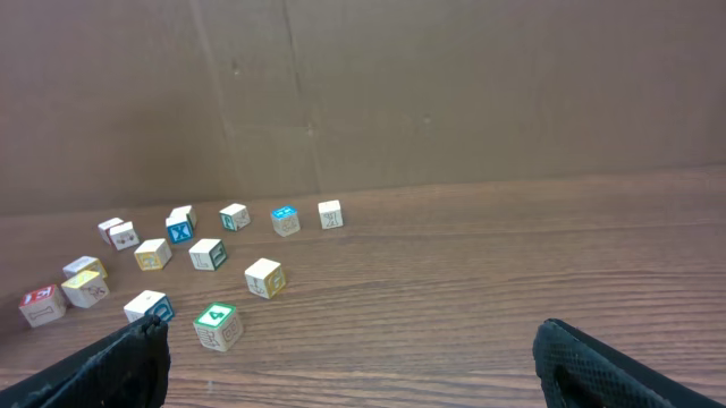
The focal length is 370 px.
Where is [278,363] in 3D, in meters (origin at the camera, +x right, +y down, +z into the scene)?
(-0.071, 0.142, 0.323)

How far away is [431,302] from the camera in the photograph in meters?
0.369

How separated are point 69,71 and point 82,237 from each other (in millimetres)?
284

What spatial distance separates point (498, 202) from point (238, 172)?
0.442 meters

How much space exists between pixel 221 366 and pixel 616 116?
0.621 metres

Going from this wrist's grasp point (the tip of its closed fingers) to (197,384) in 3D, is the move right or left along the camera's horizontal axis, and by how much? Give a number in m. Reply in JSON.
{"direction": "left", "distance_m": 0.138}

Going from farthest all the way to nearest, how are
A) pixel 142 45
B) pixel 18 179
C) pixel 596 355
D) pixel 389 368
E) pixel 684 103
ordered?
pixel 18 179
pixel 142 45
pixel 684 103
pixel 389 368
pixel 596 355

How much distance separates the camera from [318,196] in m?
0.646

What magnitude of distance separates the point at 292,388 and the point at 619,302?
30.4 centimetres

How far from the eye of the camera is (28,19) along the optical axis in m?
0.595

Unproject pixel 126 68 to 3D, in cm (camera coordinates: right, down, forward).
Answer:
(-38.7, -22.3, 60.6)

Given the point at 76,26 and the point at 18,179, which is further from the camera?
the point at 18,179

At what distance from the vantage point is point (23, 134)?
690 millimetres

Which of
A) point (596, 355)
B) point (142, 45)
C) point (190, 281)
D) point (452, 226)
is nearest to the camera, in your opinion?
point (596, 355)

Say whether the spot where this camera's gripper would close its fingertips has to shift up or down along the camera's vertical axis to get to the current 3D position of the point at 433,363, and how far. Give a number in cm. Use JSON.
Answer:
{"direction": "down", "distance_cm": 9.8}

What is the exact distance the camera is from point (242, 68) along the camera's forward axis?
1.904ft

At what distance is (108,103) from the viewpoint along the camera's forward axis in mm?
638

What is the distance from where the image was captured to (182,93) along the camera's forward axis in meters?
0.610

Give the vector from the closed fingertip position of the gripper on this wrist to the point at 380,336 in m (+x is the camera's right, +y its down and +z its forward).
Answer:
(0.020, 0.088, 0.242)

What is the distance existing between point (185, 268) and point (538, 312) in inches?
16.66

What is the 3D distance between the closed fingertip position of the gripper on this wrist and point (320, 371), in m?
0.243

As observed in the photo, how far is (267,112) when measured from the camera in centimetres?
60.6

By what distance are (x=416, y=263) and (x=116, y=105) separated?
23.01 inches

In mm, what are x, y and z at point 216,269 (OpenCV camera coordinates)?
(-184, 86, 471)

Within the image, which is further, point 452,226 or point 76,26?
point 76,26

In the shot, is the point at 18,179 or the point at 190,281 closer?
the point at 190,281

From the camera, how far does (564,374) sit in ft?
0.272
